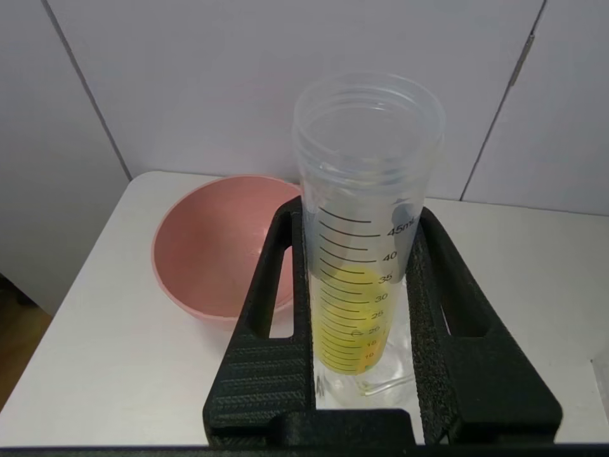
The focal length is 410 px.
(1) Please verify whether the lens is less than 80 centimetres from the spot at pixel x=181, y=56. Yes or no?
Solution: Yes.
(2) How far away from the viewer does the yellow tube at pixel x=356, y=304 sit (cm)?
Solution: About 12.0 centimetres.
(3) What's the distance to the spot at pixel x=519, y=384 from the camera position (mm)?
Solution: About 67 millimetres.
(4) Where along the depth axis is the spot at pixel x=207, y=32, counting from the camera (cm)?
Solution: About 34.5 centimetres.
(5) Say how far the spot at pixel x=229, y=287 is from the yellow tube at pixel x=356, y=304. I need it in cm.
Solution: About 29.5 centimetres.
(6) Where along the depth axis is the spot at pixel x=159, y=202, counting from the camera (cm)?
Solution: About 47.4 centimetres.
